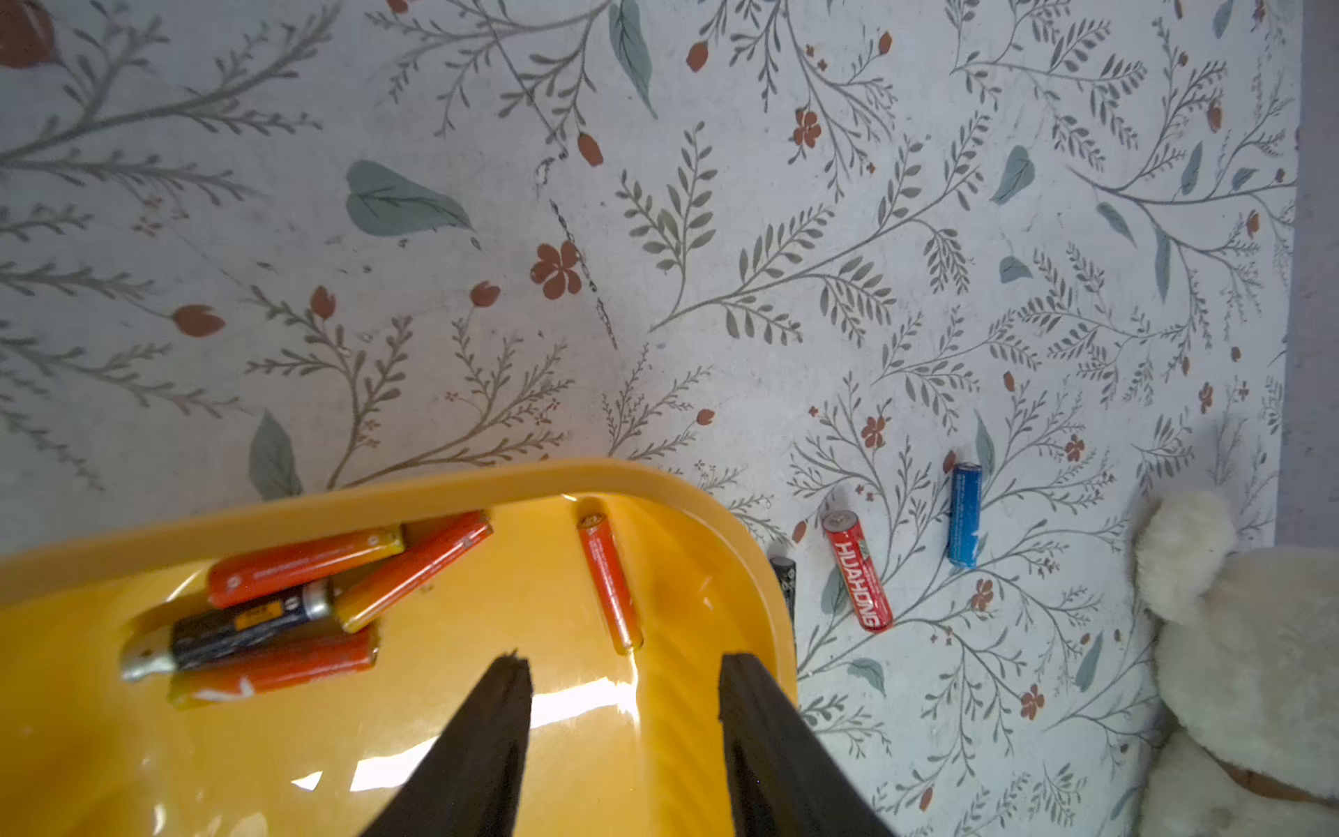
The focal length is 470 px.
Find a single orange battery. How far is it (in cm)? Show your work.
Position in the image: (609, 580)
Endpoints: (590, 514), (631, 653)
Size in pixels = √((631 − 590)² + (653 − 514)²) = 145 px
Actual size ≈ 4.7 cm
Distance from the camera = focal length × actual size / size in pixels = 470 × 4.7 / 145 = 15.2 cm
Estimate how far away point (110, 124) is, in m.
0.11
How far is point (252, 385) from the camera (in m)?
0.12
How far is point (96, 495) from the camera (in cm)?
11.4
